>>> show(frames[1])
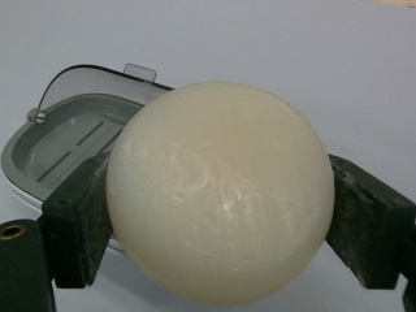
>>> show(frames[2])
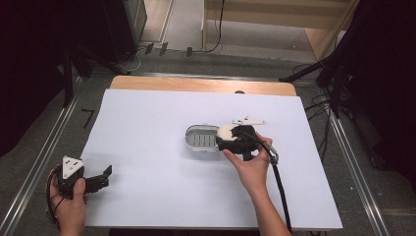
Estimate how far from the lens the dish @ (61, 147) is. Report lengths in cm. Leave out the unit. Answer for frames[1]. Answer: 16.6
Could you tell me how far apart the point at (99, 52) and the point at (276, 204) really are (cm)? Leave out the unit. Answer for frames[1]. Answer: 26.4
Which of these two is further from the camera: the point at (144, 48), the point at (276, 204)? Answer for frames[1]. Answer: point at (144, 48)
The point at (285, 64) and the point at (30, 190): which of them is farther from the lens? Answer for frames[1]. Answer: point at (285, 64)
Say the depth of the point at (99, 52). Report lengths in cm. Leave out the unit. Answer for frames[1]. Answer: 26.9
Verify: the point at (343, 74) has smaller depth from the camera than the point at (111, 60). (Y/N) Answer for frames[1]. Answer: Y
